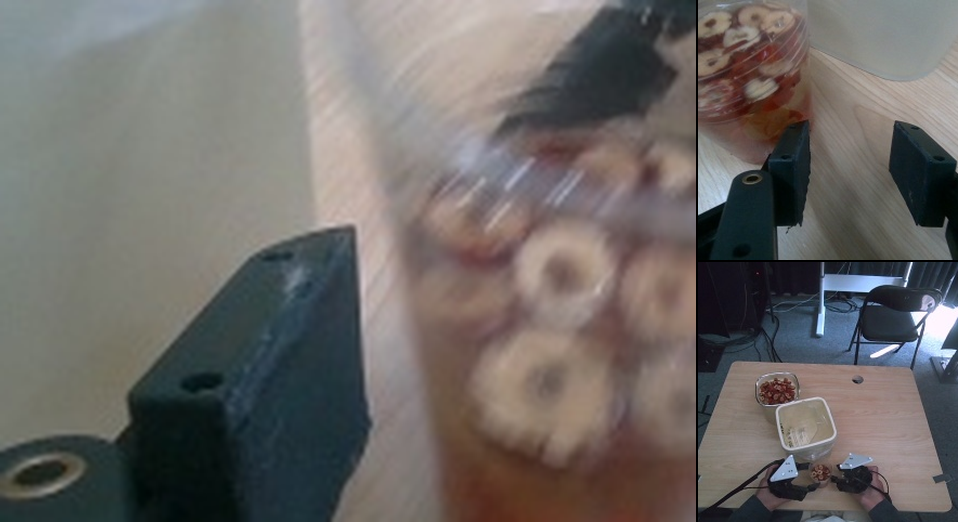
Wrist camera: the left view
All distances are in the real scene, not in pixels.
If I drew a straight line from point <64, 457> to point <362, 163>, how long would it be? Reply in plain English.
14.8 centimeters

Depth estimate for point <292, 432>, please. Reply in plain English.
8.3 centimeters, roughly.

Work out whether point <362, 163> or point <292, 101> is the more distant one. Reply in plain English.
It would be point <362, 163>.

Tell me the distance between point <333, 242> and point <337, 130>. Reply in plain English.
Close to 13.0 centimeters.

